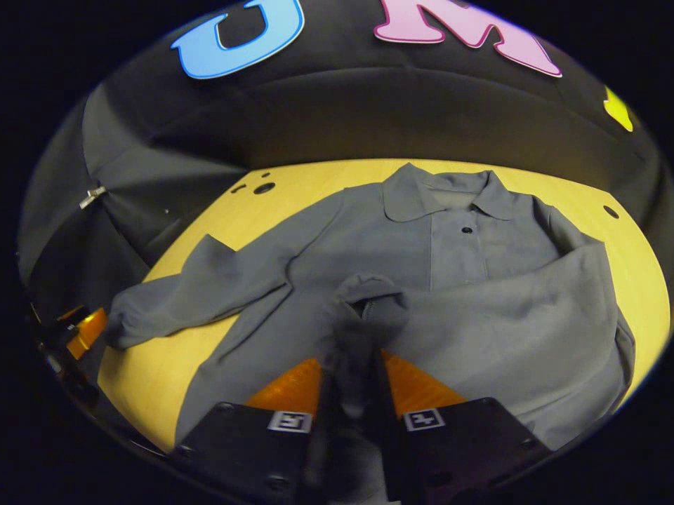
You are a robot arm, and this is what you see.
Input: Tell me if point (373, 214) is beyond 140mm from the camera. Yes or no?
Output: yes
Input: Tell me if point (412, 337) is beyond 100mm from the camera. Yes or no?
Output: yes
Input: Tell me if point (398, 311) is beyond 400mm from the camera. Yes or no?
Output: no
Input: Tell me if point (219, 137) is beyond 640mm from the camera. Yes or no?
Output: no
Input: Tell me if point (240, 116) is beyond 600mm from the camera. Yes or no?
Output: no
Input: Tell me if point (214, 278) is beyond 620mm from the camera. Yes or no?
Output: no
